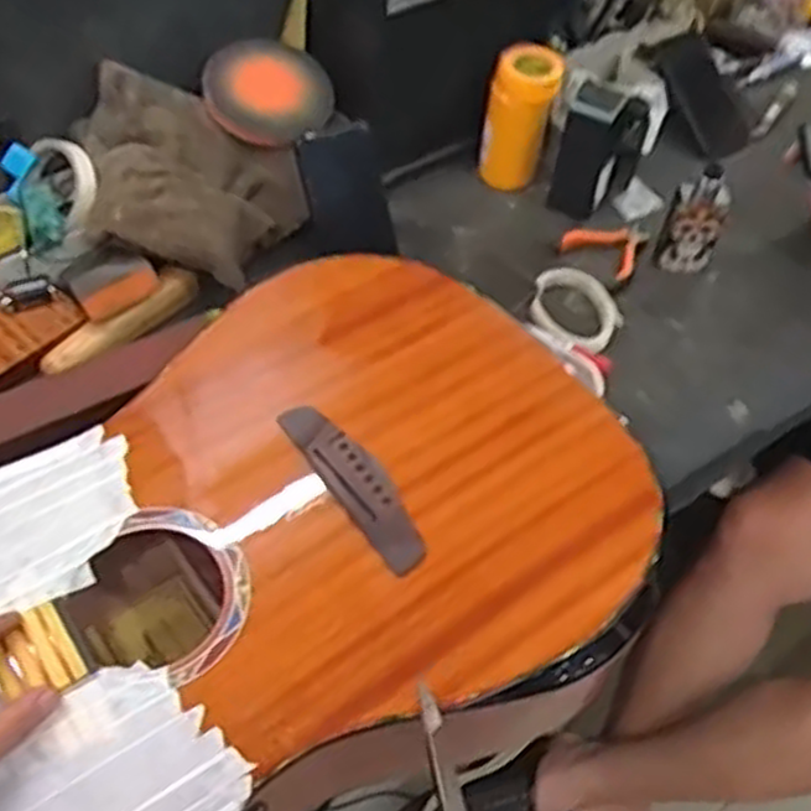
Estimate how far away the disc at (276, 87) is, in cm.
91.2
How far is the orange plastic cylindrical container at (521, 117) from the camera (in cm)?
100.4
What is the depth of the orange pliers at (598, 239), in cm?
99.1
